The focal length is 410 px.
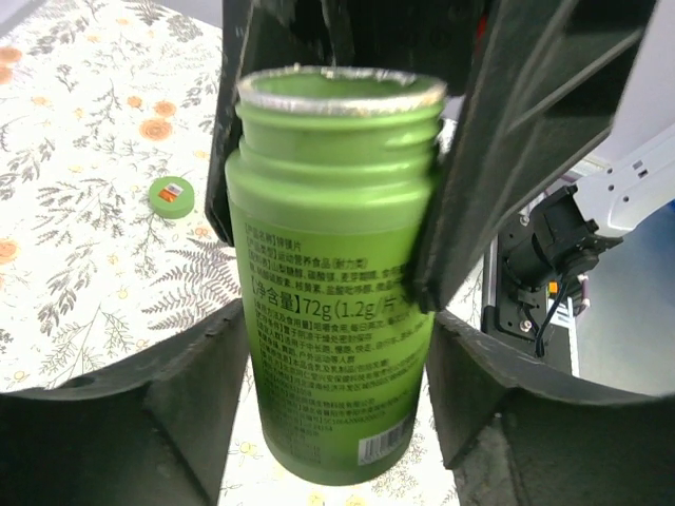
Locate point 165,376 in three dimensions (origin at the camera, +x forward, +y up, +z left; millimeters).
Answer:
(80, -23, 34)

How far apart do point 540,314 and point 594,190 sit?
181 mm

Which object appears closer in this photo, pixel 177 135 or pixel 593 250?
pixel 593 250

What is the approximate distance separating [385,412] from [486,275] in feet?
1.60

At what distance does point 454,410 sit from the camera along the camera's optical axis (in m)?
0.11

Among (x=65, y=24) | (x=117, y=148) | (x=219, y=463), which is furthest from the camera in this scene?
(x=65, y=24)

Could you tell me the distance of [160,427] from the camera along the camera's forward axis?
0.08m

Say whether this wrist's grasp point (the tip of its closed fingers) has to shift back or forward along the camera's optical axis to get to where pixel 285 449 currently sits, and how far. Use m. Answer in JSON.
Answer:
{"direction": "back", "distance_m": 0.035}

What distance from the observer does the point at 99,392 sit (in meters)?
0.07

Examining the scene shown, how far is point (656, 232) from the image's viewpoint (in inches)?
27.48

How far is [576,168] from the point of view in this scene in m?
0.72

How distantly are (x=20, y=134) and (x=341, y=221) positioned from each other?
1.849 ft

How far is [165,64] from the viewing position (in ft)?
1.93

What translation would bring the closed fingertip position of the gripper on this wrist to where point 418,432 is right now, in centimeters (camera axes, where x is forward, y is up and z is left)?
(28.1, -16.6, -8.5)

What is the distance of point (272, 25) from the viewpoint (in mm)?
98

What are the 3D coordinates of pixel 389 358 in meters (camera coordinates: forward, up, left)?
(0.095, -0.024, -0.012)

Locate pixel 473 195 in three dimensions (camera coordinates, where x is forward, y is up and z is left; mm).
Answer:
(71, 11, -23)

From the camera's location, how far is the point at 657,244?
0.68 m

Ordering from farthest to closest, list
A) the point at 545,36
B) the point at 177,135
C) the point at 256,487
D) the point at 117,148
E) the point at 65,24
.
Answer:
the point at 65,24
the point at 177,135
the point at 117,148
the point at 256,487
the point at 545,36

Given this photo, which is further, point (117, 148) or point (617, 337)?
point (617, 337)

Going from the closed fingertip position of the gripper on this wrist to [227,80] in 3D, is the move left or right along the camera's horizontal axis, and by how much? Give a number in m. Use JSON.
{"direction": "left", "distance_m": 0.025}

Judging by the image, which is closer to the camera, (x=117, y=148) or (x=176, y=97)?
(x=117, y=148)

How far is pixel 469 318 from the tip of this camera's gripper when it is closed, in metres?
0.41

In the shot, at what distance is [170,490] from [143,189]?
463 mm

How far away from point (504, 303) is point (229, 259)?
349 millimetres

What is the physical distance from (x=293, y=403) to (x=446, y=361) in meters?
0.04

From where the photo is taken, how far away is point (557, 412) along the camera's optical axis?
58mm
